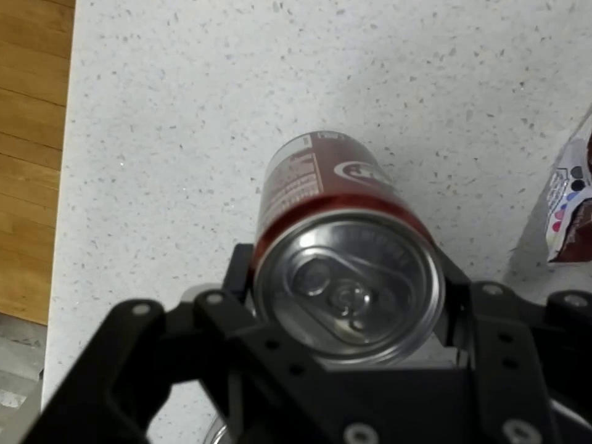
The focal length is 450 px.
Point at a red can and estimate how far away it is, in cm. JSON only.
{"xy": [350, 281], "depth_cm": 13.8}
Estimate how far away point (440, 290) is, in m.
0.135
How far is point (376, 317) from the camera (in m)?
0.140
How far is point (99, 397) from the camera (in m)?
0.087
